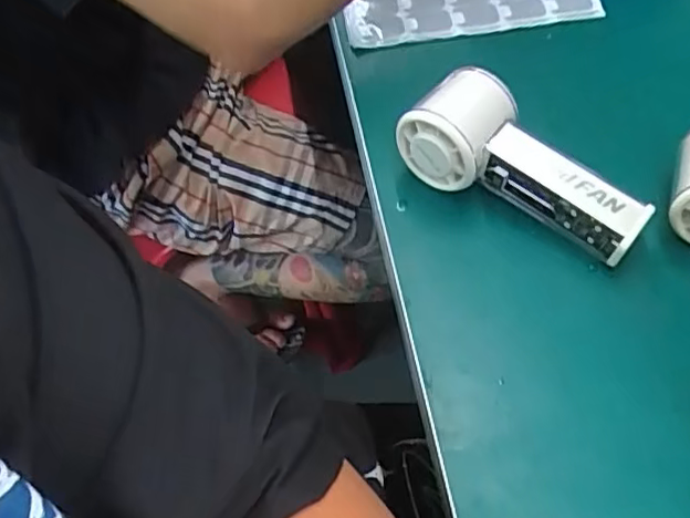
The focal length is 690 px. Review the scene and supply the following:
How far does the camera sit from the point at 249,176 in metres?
0.724

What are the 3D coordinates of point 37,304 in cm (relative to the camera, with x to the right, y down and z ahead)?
(-8.9, 1.3, 20.1)

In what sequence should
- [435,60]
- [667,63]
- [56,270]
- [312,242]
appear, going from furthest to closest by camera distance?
[312,242], [667,63], [435,60], [56,270]

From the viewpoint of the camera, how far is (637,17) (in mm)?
539

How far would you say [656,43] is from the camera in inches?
22.42

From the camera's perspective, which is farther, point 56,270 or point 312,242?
point 312,242

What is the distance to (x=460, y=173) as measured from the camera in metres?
0.421

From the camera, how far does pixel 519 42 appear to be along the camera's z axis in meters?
0.516

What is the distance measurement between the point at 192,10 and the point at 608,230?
13.65 inches

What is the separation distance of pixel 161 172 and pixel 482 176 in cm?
40.7

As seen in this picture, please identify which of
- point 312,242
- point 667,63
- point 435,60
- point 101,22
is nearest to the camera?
point 435,60

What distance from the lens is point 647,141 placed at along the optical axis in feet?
2.295

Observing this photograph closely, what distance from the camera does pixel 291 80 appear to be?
81.4 centimetres

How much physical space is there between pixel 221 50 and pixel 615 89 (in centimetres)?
35.1

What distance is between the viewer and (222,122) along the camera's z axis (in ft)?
2.444

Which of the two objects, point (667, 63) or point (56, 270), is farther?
point (667, 63)

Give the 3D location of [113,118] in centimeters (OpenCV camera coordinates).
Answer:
(-22.8, -13.8, 68.5)

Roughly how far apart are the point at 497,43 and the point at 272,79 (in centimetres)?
35.7

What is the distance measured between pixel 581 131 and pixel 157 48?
1.404ft

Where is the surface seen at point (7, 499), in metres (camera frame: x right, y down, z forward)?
(-0.096, 0.069, 0.199)

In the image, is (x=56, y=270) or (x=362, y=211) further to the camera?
(x=362, y=211)

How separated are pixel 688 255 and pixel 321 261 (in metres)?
0.478

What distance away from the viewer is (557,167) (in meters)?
0.401
